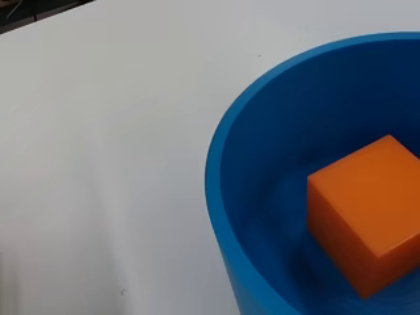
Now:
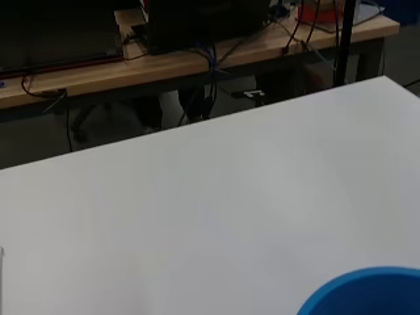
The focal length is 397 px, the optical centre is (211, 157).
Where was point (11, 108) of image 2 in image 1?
out of view
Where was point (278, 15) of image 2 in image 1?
out of view
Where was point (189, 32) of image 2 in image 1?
out of view
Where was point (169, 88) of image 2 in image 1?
out of view
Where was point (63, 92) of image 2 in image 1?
out of view
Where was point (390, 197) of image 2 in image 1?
[385, 20]
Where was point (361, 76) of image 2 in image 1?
out of view
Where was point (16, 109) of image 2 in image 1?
out of view
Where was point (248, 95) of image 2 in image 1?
out of view
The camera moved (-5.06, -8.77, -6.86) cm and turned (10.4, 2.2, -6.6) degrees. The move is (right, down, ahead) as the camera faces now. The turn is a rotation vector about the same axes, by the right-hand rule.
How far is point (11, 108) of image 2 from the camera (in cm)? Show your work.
Match in image 1: out of view, so can't triangulate
Depth by eye ≈ 101.0 cm
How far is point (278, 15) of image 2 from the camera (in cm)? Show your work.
Match in image 1: out of view, so can't triangulate
Depth by eye ≈ 126.2 cm
